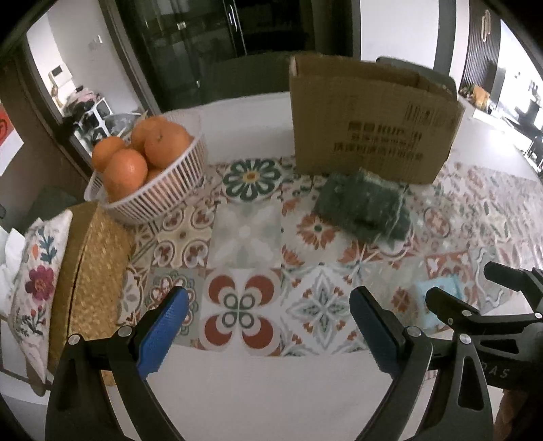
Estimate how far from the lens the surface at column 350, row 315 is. 19.9 cm
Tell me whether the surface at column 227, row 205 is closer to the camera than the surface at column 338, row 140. No
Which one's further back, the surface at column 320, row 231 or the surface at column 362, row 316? The surface at column 320, row 231
